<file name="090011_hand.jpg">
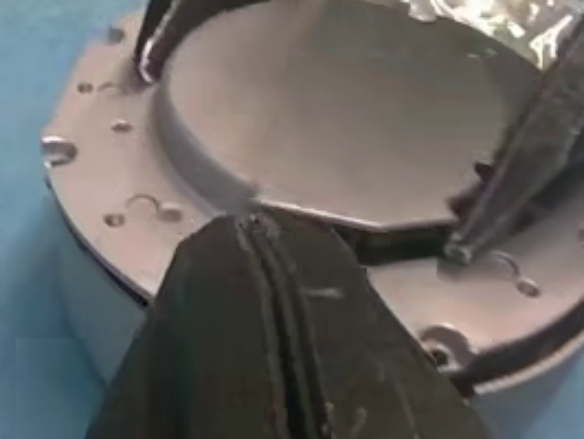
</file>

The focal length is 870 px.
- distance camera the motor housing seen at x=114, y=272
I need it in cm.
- Roughly 11.6 centimetres
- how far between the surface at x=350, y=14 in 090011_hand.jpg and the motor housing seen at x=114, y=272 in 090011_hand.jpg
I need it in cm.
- Roughly 6.5 centimetres
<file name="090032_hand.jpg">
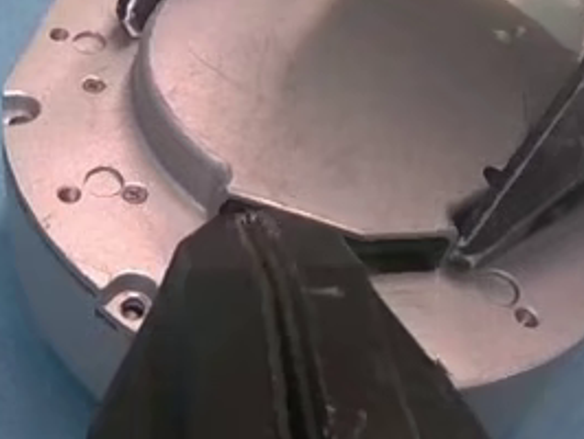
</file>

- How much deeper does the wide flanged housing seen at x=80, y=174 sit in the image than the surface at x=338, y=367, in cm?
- Roughly 4.1 centimetres
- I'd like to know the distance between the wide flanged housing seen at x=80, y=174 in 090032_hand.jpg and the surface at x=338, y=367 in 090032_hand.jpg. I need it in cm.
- Roughly 5.5 centimetres
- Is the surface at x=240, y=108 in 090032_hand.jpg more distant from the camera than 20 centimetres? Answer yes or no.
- No
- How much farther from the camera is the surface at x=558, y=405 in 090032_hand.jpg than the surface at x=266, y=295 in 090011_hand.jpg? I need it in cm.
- 6.1 centimetres
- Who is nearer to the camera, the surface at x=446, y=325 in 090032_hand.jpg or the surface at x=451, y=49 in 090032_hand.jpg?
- The surface at x=446, y=325 in 090032_hand.jpg
